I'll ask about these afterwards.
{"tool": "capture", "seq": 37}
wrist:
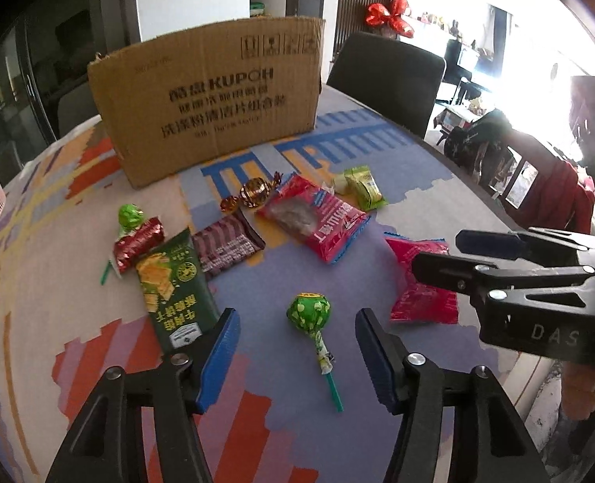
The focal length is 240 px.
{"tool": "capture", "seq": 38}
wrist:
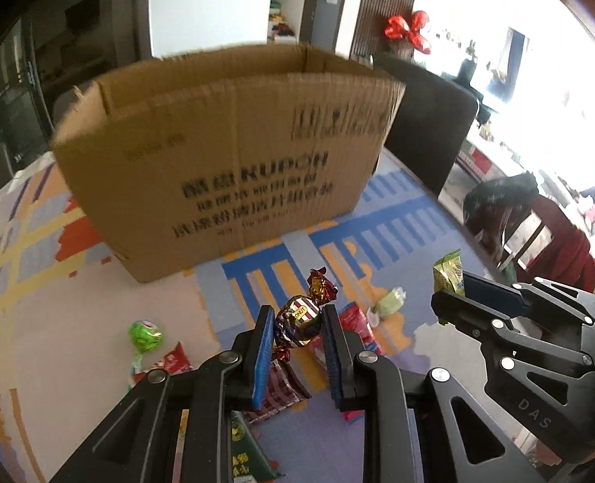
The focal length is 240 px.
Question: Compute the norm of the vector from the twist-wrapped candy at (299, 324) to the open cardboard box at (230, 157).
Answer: 0.099 m

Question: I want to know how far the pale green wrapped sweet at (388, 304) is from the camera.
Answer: 0.189 m

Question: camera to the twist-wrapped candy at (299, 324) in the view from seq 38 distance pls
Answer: 0.114 m

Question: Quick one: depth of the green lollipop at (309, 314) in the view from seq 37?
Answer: 0.130 m

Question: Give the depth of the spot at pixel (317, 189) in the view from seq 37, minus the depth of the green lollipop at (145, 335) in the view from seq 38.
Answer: 0.055 m

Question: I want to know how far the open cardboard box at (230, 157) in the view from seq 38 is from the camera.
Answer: 0.130 m

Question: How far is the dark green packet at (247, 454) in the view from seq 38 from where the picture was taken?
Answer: 0.106 m

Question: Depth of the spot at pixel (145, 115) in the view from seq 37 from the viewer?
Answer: 0.163 m

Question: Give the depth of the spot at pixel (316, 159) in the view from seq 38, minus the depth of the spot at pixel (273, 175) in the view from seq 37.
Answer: -0.049 m

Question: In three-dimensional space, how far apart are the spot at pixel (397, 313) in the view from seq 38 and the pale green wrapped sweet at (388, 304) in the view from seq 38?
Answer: 0.019 m

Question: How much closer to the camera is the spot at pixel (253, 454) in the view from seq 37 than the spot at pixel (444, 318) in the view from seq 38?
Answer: 0.026 m

